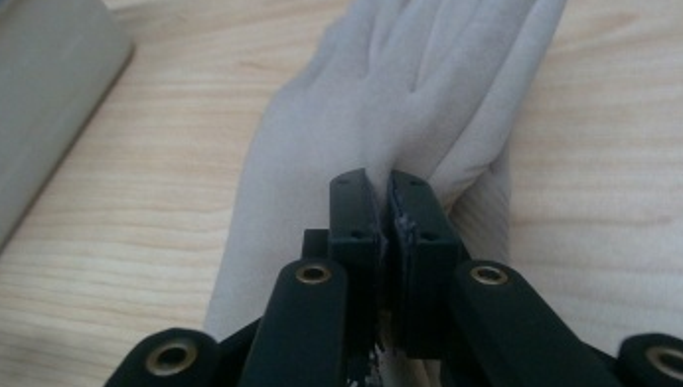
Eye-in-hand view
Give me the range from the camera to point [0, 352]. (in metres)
0.182m
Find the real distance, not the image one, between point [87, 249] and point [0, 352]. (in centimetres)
5.3cm
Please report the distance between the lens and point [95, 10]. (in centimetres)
25.8cm
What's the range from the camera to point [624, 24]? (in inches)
6.9in
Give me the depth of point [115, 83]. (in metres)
0.278m
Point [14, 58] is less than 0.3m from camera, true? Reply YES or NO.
YES
